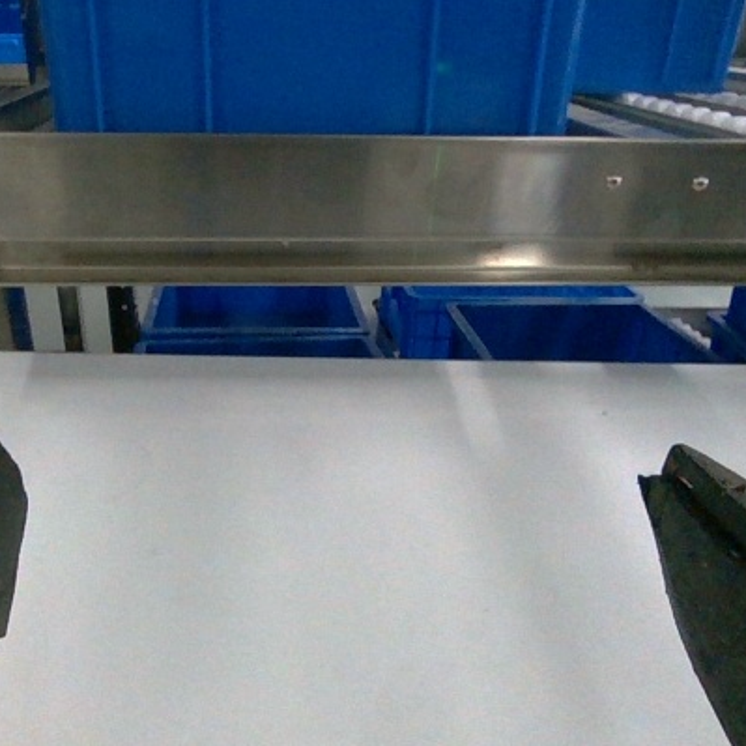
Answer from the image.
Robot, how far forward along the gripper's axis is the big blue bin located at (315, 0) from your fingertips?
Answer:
~410 mm
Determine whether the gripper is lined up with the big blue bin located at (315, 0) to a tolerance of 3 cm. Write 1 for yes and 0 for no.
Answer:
1
